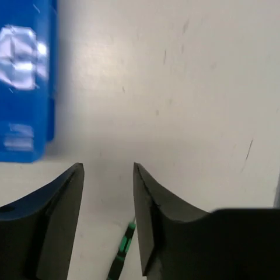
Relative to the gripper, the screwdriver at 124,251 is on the right.
